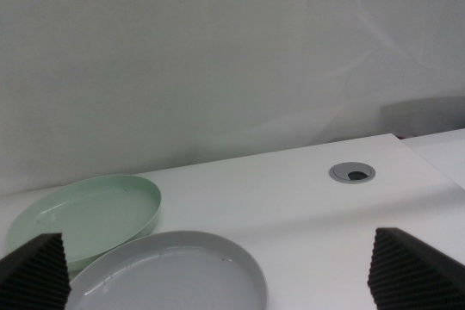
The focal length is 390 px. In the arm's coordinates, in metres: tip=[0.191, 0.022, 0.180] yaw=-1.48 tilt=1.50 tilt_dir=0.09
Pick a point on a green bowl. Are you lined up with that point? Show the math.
Green bowl: pixel (89, 219)
Spot straight below the gripper: below the image
Error right in the image ≈ -0.177 m
Error up in the image ≈ 0.337 m
Image right, in the arm's axes = (cos(yaw), sin(yaw)) = (cos(-1.48), sin(-1.48)) = (0.091, -0.996)
Image up, in the arm's axes = (-sin(yaw), cos(yaw)) = (0.996, 0.091)
Move = error right × image right + error up × image up = -0.177 × (0.091, -0.996) + 0.337 × (0.996, 0.091) = (0.320, 0.207) m
Goal = tip + move = (0.191, 0.022) + (0.320, 0.207) = (0.511, 0.229) m
Distance to move = √(0.320² + 0.207²) = 0.381 m
Lined up (within 0.02 m)? 0.381 ≥ 0.02, so no
